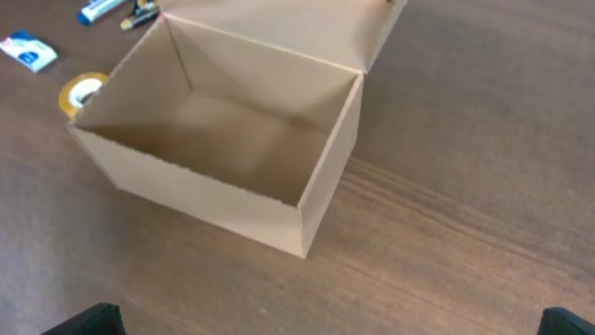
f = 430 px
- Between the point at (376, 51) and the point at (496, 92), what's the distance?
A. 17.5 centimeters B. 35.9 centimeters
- A
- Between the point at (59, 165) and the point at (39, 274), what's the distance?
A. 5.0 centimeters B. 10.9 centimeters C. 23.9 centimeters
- B
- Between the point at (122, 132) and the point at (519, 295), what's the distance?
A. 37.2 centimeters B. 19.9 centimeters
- A
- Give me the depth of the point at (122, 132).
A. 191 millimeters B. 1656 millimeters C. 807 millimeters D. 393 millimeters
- D
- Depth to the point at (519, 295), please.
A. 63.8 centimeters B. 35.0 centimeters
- B
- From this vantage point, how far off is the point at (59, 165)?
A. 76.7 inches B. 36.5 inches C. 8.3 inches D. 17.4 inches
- D
